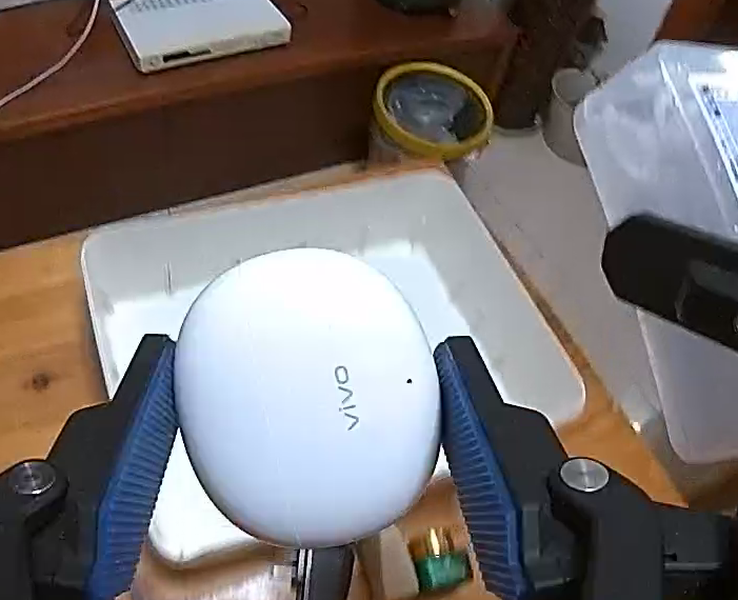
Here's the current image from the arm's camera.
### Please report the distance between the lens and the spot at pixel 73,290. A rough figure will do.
Looks like 49 cm.

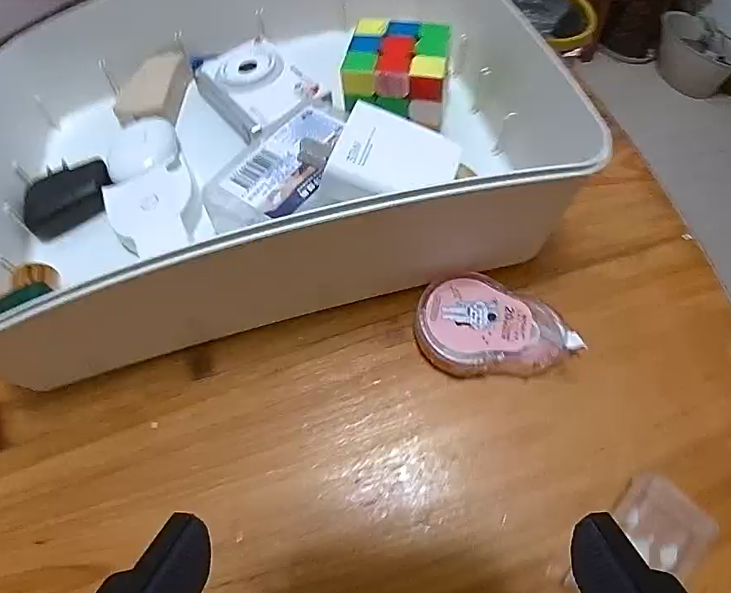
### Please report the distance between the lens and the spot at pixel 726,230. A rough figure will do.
Looks like 102 cm.

